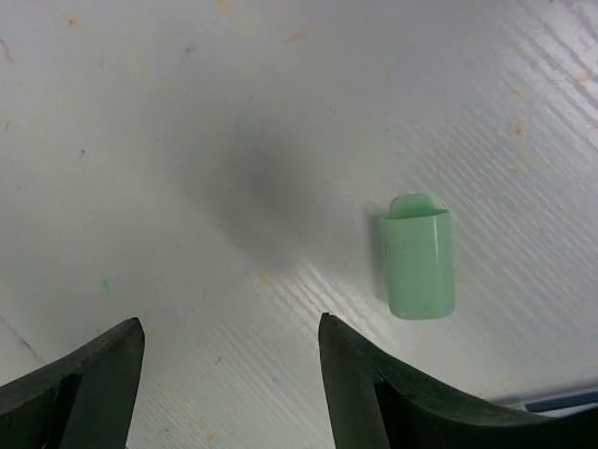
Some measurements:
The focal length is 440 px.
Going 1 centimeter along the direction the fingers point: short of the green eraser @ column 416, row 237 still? Yes
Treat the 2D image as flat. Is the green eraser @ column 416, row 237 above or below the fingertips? Above
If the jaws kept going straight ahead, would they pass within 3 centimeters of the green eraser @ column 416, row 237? No
